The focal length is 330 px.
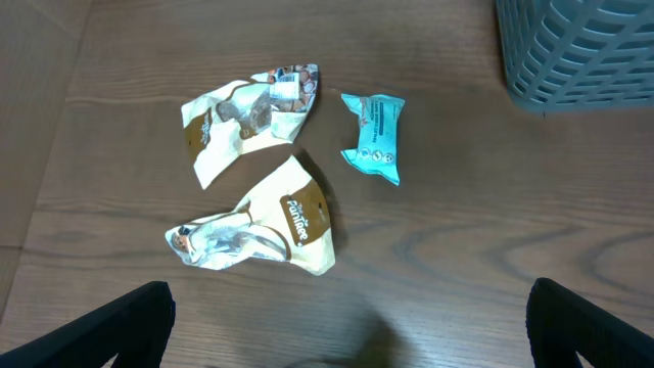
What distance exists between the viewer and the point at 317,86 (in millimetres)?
492

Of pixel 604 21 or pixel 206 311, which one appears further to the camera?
pixel 206 311

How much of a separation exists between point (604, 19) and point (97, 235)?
0.64 m

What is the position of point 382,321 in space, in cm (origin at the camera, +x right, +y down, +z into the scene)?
(6.4, 16.5, 39.9)

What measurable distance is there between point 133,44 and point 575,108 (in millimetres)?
697

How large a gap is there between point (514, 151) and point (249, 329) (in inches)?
16.01

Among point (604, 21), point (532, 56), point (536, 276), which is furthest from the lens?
point (536, 276)

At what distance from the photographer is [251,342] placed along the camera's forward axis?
422 millimetres

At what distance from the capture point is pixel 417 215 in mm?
421

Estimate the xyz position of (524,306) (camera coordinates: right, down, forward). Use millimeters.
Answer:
(222, 138, 374)

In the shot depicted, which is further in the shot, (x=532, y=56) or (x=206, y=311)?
(x=206, y=311)

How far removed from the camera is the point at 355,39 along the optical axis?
501 millimetres

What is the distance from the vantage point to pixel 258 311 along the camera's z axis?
430 millimetres

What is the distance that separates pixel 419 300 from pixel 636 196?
0.907ft

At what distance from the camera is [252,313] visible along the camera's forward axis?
1.411 feet

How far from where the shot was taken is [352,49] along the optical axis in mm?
497

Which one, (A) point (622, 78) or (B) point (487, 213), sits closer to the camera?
(A) point (622, 78)

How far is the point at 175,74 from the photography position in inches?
21.66

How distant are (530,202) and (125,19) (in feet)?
2.39

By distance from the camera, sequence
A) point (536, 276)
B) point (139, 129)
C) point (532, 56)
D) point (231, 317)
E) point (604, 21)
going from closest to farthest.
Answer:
point (604, 21), point (532, 56), point (536, 276), point (231, 317), point (139, 129)

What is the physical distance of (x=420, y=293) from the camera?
0.40 meters

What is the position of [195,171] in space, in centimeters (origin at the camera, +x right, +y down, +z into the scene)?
(-19.6, -1.9, 48.3)
